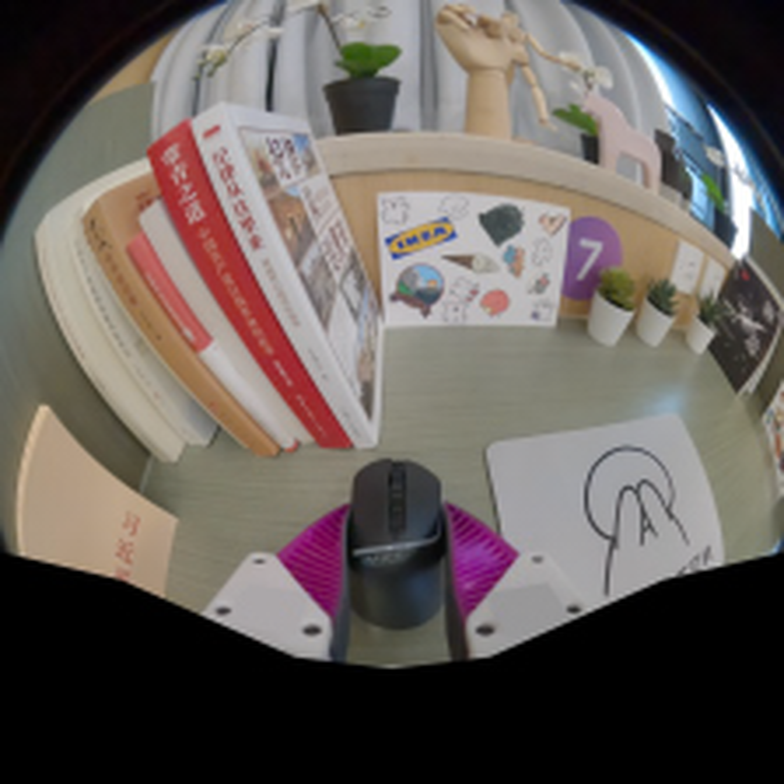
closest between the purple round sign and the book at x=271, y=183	The book.
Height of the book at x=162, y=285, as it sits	17.3 centimeters.
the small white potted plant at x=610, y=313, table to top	8.6 centimeters.
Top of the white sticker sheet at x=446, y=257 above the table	13.8 centimeters.
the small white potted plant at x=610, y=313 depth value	27.8 centimeters.
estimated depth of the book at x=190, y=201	9.3 centimeters.
